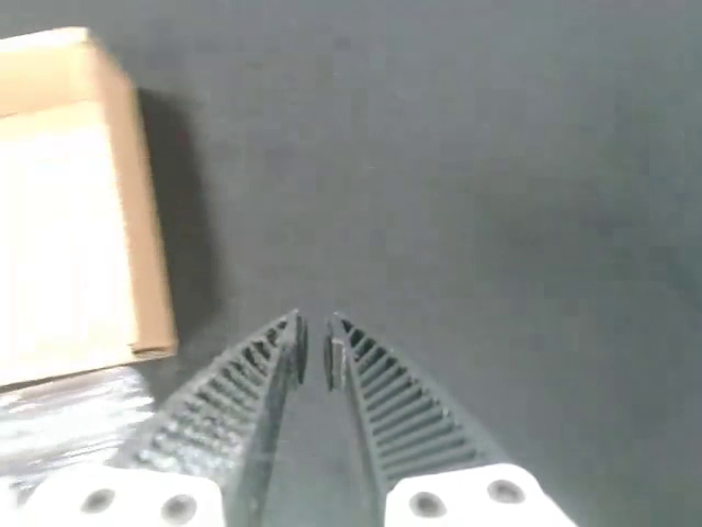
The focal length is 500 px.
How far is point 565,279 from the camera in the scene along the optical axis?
0.817 feet

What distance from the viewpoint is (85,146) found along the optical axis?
269 millimetres

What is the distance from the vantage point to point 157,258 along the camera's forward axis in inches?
10.11

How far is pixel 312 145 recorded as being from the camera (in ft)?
0.870

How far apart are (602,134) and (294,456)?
226 millimetres

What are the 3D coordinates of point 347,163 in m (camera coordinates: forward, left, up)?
(0.263, -0.001, 0.050)

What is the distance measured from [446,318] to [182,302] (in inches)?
5.36

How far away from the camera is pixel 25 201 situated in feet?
0.876

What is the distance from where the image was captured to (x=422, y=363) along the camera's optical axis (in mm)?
248

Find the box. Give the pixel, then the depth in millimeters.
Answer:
(66, 209), 265 millimeters

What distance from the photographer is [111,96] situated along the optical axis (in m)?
0.246

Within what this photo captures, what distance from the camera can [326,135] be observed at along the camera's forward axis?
265 millimetres

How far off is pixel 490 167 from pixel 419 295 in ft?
0.250

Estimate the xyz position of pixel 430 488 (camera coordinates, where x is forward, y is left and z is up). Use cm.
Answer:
(7.6, -1.3, -3.5)

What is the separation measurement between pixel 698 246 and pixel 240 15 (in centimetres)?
26.8
